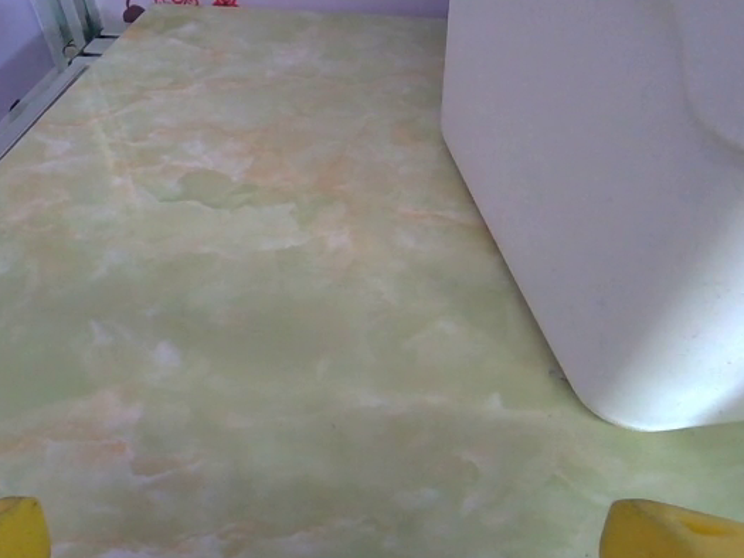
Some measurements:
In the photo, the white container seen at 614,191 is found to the right of the gripper.
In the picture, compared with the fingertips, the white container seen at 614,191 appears higher.
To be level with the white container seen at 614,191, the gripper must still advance 7.1 centimetres.
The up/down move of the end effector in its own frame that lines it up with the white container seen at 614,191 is 3.2 centimetres up.
